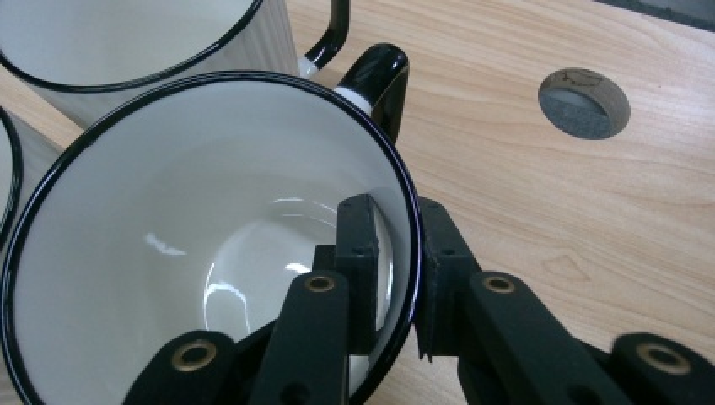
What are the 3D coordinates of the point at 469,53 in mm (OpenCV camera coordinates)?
(69, -91, 222)

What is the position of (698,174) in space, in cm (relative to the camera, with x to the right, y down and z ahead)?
(17.6, -1.4, 18.6)

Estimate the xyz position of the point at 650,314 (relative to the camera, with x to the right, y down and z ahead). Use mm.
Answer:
(130, 50, 160)

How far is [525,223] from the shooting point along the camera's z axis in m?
0.178

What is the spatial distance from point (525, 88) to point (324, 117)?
173mm

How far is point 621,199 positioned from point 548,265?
54mm

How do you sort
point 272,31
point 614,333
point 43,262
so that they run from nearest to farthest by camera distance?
point 43,262 → point 272,31 → point 614,333

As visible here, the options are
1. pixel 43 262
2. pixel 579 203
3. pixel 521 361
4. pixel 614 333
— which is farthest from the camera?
pixel 579 203

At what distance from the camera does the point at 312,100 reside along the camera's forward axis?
0.079 m

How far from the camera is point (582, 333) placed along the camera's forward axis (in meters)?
0.158

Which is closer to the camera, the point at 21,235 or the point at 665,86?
the point at 21,235

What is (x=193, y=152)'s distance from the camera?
92 millimetres

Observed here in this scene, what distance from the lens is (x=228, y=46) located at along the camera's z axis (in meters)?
0.101

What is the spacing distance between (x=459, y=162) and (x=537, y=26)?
0.115 m

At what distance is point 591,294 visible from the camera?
0.539ft

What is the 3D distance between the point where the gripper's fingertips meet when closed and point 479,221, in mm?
84

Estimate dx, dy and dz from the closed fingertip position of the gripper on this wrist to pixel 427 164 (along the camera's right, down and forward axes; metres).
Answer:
(0.029, -0.026, 0.080)

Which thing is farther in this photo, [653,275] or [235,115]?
[653,275]

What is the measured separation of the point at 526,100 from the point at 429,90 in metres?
0.055

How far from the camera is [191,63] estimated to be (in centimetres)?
8.4

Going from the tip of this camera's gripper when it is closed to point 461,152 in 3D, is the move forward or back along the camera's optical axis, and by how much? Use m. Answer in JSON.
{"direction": "forward", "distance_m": 0.082}

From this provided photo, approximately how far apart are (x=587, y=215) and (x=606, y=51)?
4.42 inches

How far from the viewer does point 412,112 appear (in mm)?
206

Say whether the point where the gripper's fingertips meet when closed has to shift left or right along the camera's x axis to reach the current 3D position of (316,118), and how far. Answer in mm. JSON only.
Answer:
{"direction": "left", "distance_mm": 18}

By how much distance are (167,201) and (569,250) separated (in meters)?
0.170

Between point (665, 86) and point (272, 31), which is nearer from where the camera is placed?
point (272, 31)

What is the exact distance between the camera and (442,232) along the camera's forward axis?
0.082 meters
